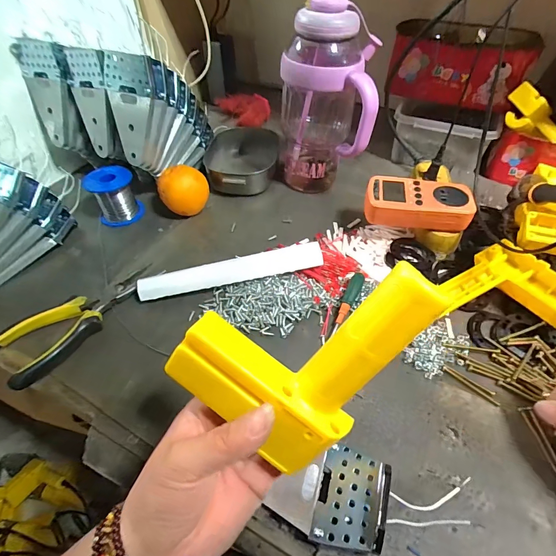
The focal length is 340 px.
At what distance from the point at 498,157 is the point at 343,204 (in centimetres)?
26.5

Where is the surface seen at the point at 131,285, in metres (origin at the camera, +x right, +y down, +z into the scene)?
(-0.180, 0.009, 0.413)

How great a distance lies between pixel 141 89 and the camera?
43.9 centimetres

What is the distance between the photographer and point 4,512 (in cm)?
82.4

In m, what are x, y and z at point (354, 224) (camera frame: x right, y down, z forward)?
(0.115, -0.081, 0.505)

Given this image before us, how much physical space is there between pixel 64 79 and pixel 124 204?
203 millimetres

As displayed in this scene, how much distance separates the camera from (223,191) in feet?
1.78

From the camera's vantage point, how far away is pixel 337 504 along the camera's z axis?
25.3 cm

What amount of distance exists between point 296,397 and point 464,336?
265 mm

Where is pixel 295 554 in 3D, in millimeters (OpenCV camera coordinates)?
(13, 209, 255)

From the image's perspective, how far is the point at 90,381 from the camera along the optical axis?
33.8 centimetres

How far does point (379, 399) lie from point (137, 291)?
0.968ft

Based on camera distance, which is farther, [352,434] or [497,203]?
[497,203]

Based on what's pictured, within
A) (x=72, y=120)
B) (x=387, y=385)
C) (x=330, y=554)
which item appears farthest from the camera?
(x=72, y=120)

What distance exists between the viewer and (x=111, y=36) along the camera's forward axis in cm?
59.0

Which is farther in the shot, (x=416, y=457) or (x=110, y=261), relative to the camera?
(x=110, y=261)

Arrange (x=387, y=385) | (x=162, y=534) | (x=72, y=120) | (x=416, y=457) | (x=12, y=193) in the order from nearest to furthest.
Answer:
(x=162, y=534), (x=416, y=457), (x=387, y=385), (x=12, y=193), (x=72, y=120)

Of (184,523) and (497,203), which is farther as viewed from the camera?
(497,203)

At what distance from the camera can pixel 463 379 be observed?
13.39 inches

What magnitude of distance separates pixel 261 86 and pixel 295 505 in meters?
0.96

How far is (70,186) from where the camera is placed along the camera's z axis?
499mm

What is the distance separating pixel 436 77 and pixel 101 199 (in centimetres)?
58.1

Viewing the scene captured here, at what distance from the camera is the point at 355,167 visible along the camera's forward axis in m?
0.60
